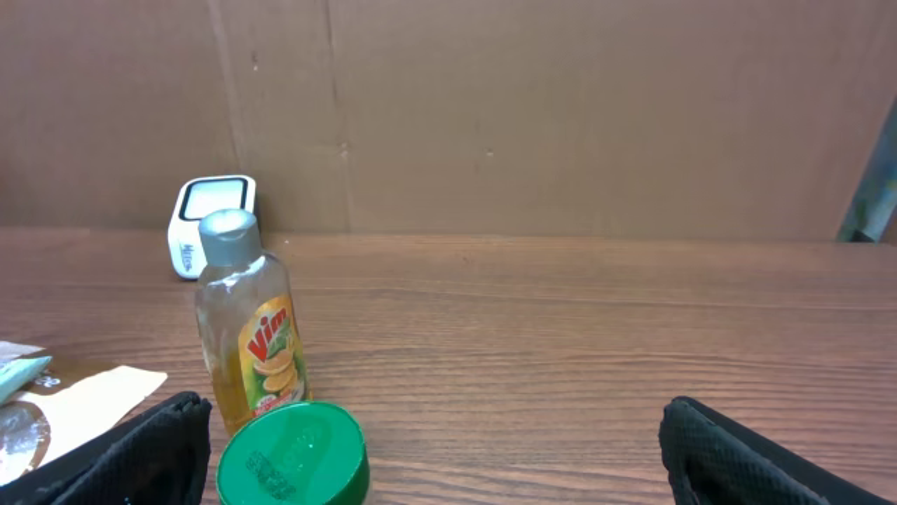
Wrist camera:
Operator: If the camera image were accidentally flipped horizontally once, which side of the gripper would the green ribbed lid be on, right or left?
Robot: Right.
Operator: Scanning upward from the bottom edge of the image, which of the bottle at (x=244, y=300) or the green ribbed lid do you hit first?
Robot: The green ribbed lid.
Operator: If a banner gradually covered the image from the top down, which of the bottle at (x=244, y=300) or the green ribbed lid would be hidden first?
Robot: The bottle.
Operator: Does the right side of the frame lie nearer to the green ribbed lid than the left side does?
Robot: No.
